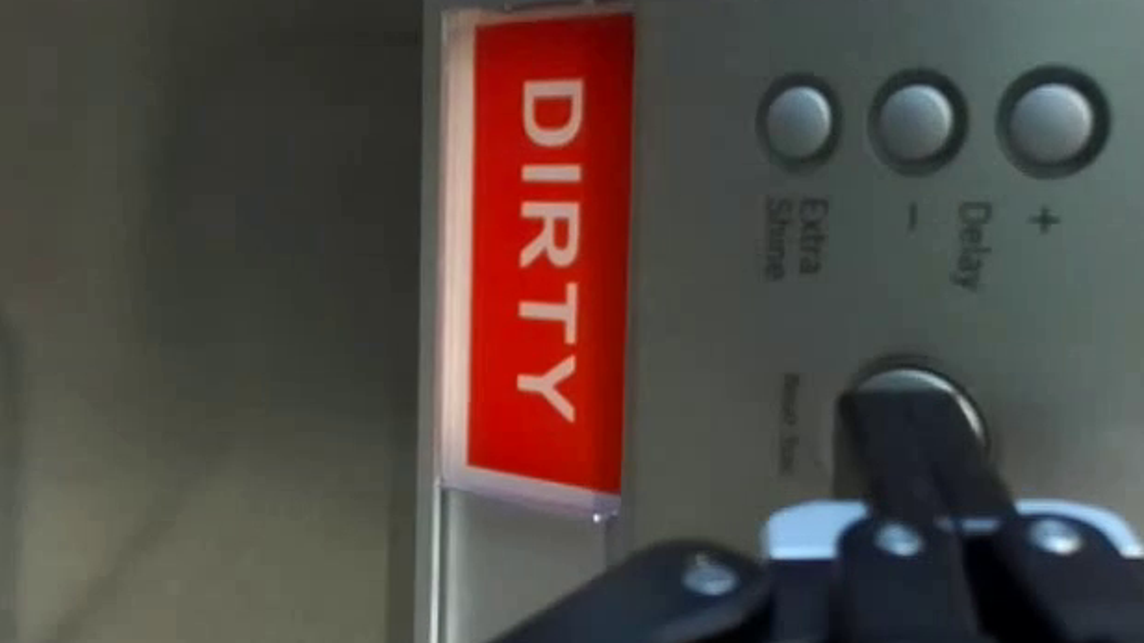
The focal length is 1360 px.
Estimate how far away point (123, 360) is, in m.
0.325
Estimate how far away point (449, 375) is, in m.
0.236
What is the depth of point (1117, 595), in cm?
11.6
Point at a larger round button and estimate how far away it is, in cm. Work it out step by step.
Pixel: (918, 110)
Endpoints: (917, 73), (917, 171)
Apparent size = 171 - 73 = 98 px
Physical size ≈ 1.2 cm
Depth = focal length × physical size / apparent size = 1360 × 1.2 / 98 = 16.7 cm
